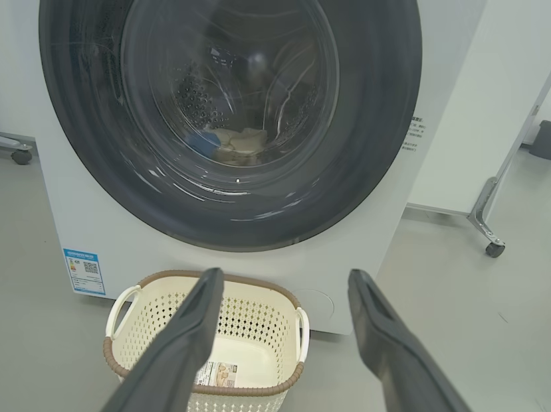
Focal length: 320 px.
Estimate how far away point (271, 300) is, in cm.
62.1
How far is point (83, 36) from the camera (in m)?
0.39
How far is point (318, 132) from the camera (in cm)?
47.8
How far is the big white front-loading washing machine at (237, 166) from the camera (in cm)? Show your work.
Physical size ≈ 60.0 cm
Endpoints: (42, 166), (419, 166)
Size in pixels = 419 − 42 = 377 px
Depth = focal length × physical size / size in pixels = 320 × 60.0 / 377 = 50.9 cm
